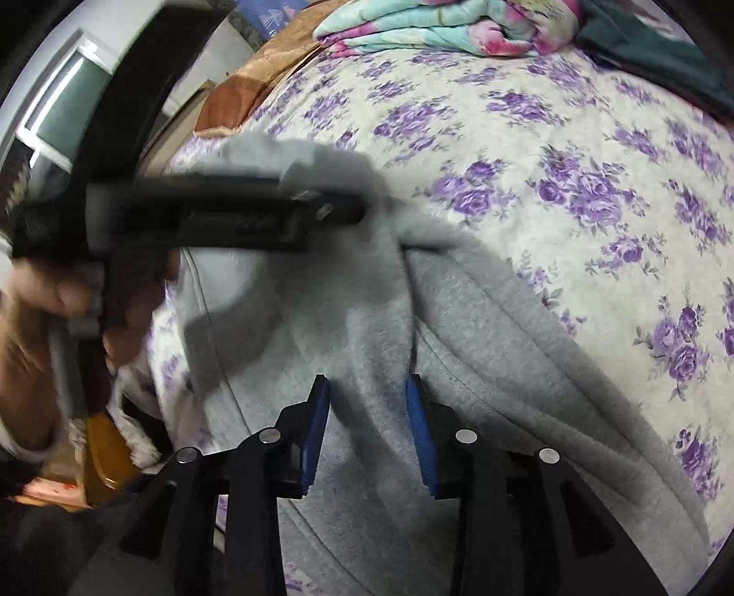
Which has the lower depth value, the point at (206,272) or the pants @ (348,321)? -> The pants @ (348,321) is closest.
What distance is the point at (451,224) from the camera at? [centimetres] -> About 14.4cm from the camera.
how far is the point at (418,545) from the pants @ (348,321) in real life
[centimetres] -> Around 12.0cm, point to point.
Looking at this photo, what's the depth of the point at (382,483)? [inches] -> 4.7in, roughly.
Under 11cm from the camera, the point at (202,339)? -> No.
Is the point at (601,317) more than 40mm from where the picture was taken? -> Yes.
